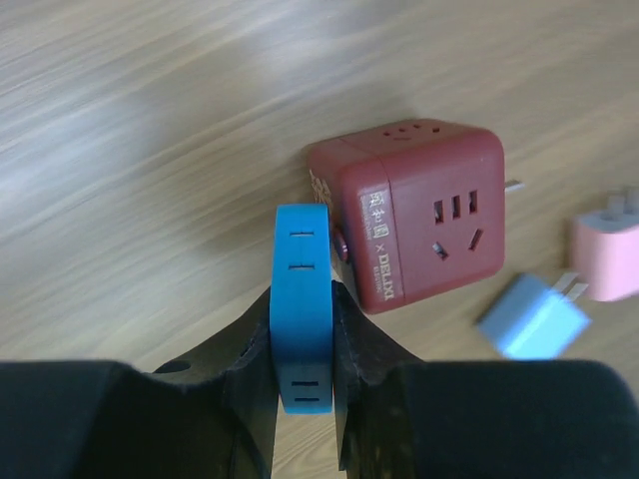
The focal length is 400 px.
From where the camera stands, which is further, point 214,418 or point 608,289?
point 608,289

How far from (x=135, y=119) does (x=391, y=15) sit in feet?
0.365

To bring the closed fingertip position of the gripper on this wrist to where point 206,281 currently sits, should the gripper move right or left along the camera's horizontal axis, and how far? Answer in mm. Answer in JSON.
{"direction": "left", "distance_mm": 48}

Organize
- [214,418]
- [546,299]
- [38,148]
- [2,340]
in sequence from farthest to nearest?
[546,299] > [2,340] > [38,148] > [214,418]

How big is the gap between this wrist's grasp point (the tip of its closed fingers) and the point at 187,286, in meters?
0.064

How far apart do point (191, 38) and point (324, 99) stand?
56 mm

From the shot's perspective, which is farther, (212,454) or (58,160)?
(58,160)

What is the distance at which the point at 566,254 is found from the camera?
23.6 centimetres

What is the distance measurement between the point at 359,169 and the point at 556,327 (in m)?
0.162

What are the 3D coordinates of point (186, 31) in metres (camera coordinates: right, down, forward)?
(-0.050, -0.078, 0.144)

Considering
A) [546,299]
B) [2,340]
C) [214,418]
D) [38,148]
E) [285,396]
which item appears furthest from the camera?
[546,299]

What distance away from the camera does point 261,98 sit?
0.159 meters

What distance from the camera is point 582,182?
0.719ft

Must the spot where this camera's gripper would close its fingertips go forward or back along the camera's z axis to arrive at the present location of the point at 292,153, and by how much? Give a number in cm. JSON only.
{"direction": "forward", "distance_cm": 2.2}

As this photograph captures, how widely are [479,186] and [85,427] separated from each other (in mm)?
132

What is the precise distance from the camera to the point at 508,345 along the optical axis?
0.212 m

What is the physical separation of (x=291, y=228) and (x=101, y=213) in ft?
0.284

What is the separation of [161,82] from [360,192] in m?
0.088

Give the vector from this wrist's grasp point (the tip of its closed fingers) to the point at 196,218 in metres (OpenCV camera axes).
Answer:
(-0.049, -0.030, 0.021)

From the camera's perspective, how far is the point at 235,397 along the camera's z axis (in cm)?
7.3

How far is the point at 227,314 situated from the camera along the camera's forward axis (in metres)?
0.190

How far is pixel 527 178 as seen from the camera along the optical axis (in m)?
0.209

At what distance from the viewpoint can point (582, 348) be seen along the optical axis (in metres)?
0.272

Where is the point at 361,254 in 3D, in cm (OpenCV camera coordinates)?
(1.4, 0.4, 13.5)

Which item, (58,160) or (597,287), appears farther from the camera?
(597,287)

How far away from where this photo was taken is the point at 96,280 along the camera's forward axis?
0.550ft

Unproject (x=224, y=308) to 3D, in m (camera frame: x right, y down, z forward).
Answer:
(-0.046, 0.032, 0.188)
